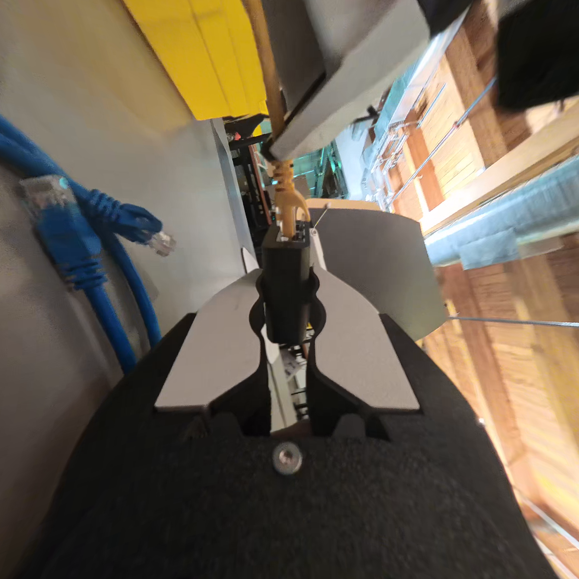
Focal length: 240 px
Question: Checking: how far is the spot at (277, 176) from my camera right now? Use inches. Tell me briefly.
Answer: The spot at (277, 176) sits about 3.9 in away.

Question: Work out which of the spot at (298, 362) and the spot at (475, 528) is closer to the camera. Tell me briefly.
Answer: Looks like the spot at (475, 528).

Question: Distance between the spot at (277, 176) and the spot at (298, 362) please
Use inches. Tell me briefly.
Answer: The distance is about 97.1 in.

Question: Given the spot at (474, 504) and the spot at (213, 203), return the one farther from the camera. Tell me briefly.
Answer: I'd go with the spot at (213, 203).

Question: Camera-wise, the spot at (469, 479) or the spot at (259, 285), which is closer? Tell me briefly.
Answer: the spot at (469, 479)

